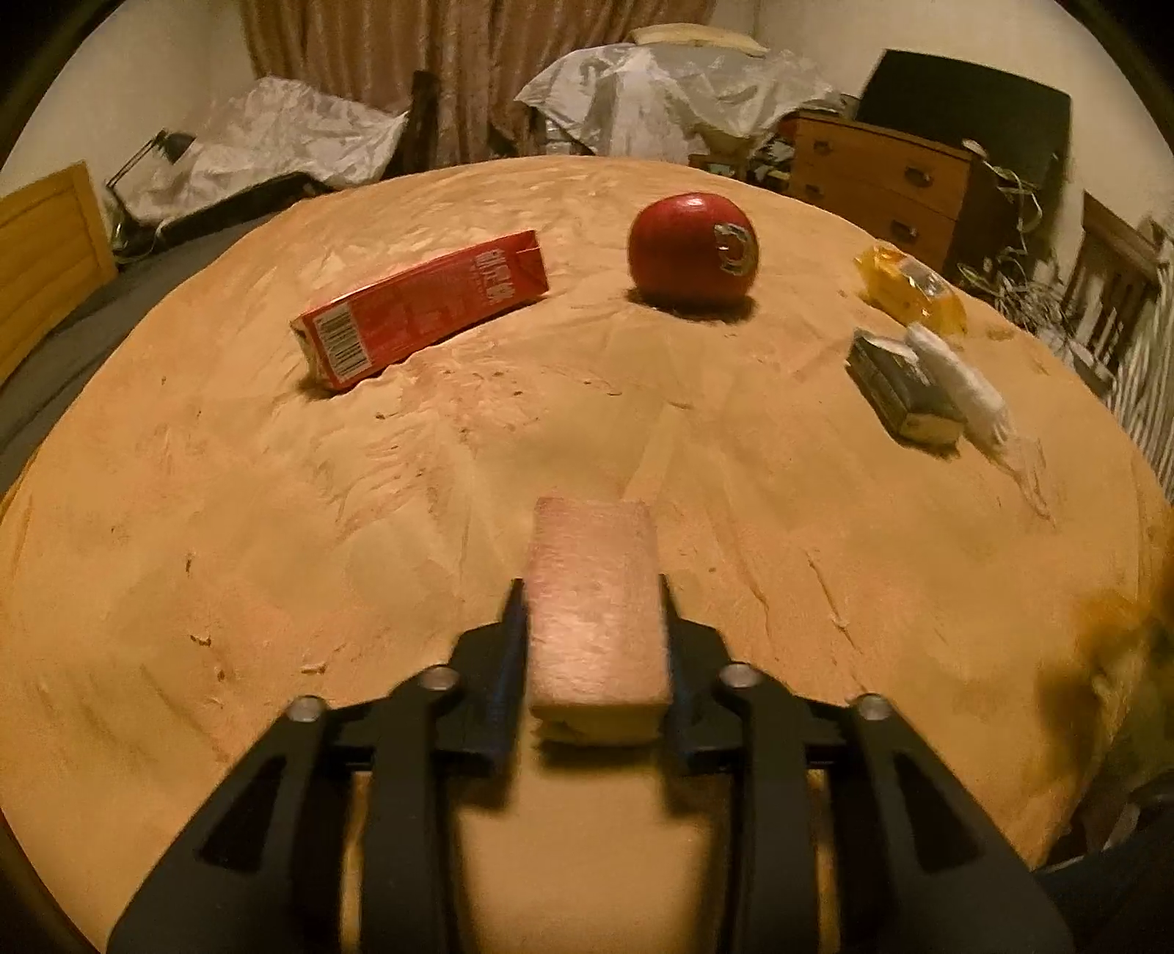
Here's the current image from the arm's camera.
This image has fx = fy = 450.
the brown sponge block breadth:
2.9 cm
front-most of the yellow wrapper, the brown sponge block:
the brown sponge block
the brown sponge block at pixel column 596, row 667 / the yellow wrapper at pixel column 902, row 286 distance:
34.8 cm
